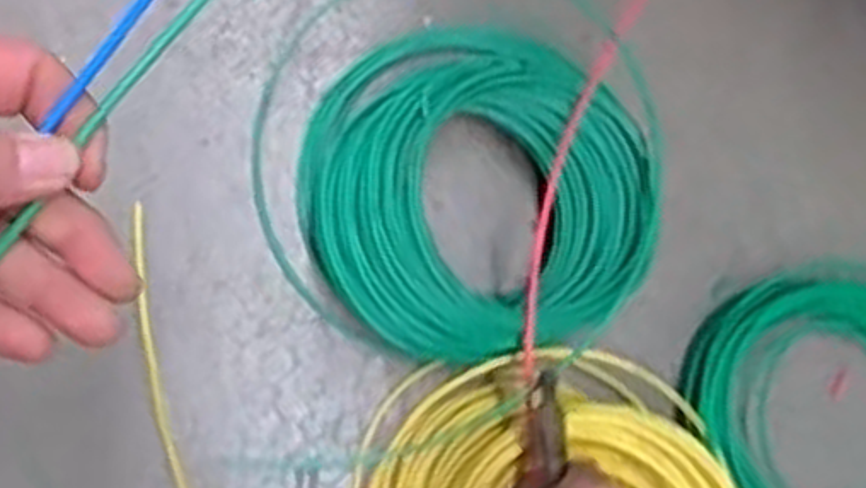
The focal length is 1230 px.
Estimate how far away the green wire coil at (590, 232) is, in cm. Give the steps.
Edges: (295, 197), (659, 197)
Physical size ≈ 22.7 cm
Size in pixels = 659 - 295 = 364 px
Depth = focal length · physical size / size in pixels = 1230 · 22.7 / 364 = 76.7 cm
